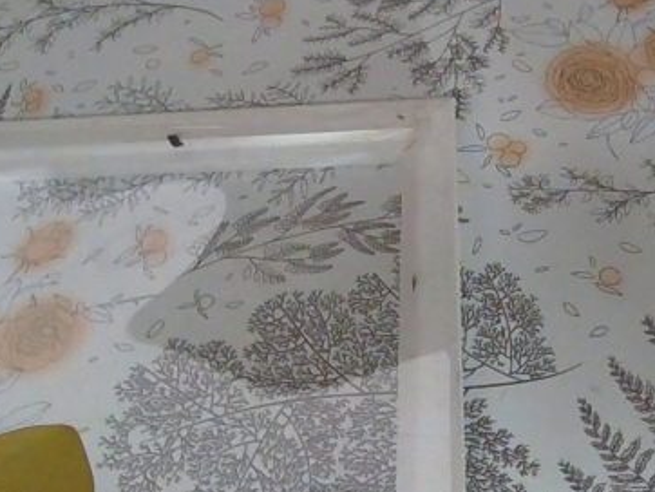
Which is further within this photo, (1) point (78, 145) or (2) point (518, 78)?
(1) point (78, 145)

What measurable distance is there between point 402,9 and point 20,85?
0.18m

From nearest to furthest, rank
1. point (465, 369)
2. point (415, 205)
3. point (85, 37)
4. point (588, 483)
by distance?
1. point (588, 483)
2. point (465, 369)
3. point (415, 205)
4. point (85, 37)

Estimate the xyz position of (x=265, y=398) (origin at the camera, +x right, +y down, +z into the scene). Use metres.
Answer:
(-0.020, 0.052, 0.252)

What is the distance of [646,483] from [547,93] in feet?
0.52

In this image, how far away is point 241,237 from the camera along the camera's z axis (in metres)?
0.28

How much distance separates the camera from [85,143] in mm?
321

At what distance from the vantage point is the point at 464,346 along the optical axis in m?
0.24

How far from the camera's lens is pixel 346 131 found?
29.8 centimetres

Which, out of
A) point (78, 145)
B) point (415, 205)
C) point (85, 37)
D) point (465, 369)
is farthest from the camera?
point (85, 37)

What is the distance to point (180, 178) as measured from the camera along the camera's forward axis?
304mm

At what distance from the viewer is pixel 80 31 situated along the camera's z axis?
36.0 centimetres

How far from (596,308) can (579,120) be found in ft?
0.27

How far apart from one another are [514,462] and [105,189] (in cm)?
19.7

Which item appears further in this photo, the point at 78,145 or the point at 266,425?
the point at 78,145

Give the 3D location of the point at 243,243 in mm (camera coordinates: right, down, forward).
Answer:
(-32, -1, 283)

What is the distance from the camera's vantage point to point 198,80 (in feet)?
1.08

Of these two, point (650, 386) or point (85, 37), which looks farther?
point (85, 37)

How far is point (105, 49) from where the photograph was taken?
0.35 metres

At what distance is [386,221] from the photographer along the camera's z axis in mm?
275

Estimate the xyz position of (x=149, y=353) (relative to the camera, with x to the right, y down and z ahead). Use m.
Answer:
(-0.063, 0.038, 0.269)

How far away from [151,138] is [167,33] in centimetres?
6.4

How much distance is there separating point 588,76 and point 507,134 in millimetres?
47
